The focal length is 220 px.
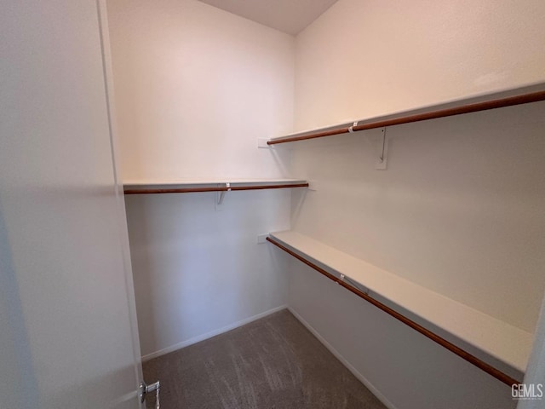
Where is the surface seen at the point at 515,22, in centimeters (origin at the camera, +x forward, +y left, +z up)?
(81, -90, 67)

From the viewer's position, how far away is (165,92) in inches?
58.4

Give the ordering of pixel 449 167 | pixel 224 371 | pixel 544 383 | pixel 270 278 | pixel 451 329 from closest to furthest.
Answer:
pixel 544 383 → pixel 451 329 → pixel 449 167 → pixel 224 371 → pixel 270 278

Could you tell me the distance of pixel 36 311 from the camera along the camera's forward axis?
212 mm

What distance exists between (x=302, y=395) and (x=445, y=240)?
131 centimetres

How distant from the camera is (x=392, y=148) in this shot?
48.5 inches

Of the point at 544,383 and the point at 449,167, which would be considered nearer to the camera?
the point at 544,383

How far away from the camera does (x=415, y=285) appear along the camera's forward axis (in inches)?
45.8

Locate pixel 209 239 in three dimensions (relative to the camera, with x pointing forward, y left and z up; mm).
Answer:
(1784, 514, -283)

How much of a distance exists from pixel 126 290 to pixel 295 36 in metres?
2.20

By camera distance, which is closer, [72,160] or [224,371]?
[72,160]

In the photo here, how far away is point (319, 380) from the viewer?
1.52 metres

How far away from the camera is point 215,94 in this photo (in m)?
1.65

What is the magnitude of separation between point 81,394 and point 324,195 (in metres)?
1.61

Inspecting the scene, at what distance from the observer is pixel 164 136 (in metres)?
1.52

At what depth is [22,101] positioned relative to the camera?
8.2 inches

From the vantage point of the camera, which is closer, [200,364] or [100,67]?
[100,67]

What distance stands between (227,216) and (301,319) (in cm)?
123

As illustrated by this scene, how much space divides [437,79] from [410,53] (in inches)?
8.6

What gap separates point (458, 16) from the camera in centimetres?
94

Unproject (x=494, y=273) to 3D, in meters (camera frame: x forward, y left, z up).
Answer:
(0.91, -0.93, -0.29)

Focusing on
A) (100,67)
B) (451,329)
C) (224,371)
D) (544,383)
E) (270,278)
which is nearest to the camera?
(544,383)

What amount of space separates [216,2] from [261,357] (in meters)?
2.63
